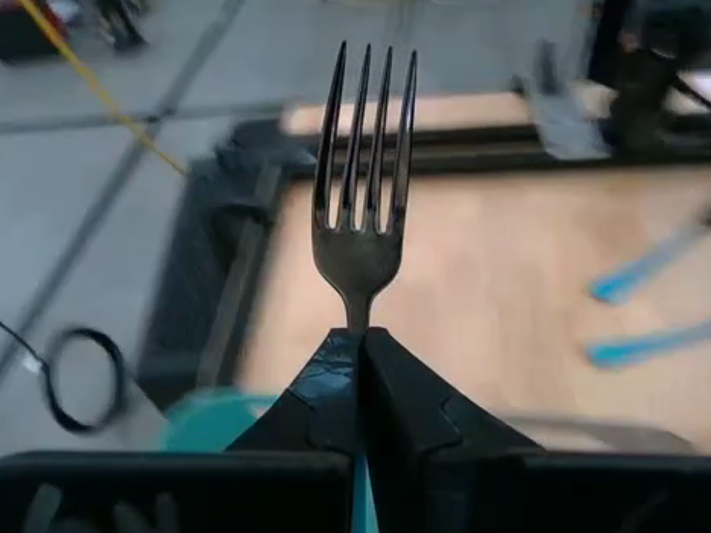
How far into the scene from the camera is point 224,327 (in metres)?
0.400

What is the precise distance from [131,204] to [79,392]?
33.80 inches

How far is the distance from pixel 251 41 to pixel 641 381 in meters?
2.901

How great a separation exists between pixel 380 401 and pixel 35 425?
1554 millimetres

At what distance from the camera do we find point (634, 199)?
1.524 feet

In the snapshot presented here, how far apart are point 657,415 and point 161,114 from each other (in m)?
2.486

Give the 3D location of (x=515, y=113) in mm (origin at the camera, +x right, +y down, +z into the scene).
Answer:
(169, -163, 544)

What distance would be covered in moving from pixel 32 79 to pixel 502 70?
2.726 m

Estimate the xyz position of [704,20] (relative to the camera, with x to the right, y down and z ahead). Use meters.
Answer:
(0.276, -0.196, 0.421)

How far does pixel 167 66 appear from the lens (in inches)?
107.78

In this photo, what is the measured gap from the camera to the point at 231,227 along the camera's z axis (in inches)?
19.45

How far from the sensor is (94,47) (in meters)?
3.077

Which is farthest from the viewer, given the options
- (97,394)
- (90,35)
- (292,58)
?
(90,35)

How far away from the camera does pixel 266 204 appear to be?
1.624ft

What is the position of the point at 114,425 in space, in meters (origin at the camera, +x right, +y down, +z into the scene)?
(-0.636, 0.422, 1.237)

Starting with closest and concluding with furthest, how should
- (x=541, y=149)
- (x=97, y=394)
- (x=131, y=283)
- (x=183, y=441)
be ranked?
(x=183, y=441) < (x=541, y=149) < (x=97, y=394) < (x=131, y=283)

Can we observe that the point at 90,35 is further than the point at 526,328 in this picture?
Yes

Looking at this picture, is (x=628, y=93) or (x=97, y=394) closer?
(x=628, y=93)

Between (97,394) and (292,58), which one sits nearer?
(97,394)

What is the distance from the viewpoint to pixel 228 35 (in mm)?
2899

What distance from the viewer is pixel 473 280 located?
42.6cm

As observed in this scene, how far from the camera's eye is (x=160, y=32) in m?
3.083

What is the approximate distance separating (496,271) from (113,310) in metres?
1.438
